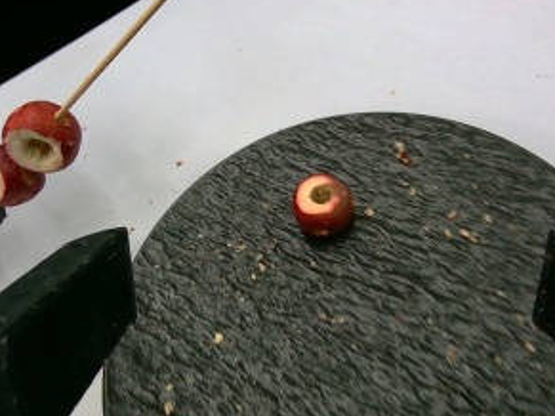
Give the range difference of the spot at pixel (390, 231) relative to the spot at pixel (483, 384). The gap is 4.6 cm.
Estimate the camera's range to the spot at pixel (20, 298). 6.6 cm.
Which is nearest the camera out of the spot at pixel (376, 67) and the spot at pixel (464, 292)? It's the spot at pixel (464, 292).
